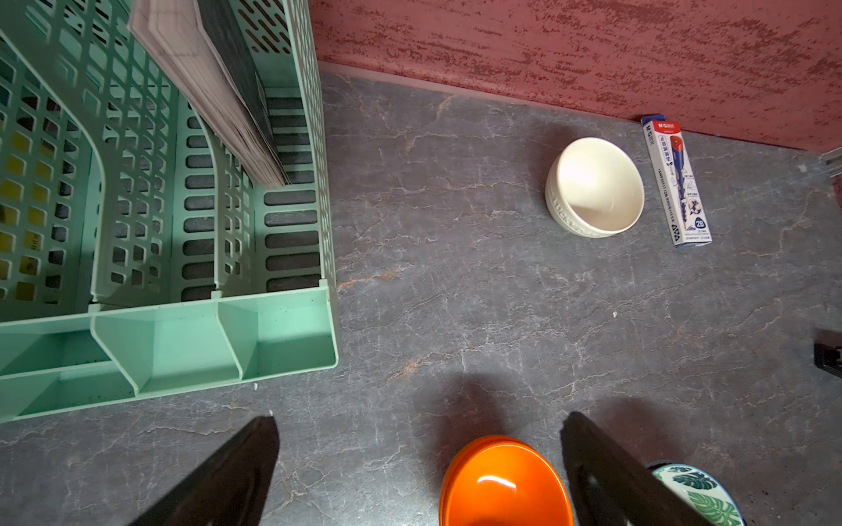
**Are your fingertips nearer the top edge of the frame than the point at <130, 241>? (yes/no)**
No

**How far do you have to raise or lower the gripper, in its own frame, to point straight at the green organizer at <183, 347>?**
Down: 10.0 cm

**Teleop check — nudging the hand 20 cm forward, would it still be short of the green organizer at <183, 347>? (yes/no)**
No

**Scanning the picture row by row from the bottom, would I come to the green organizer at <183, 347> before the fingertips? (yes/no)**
No

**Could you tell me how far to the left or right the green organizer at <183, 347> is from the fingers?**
Left: 21.5 cm

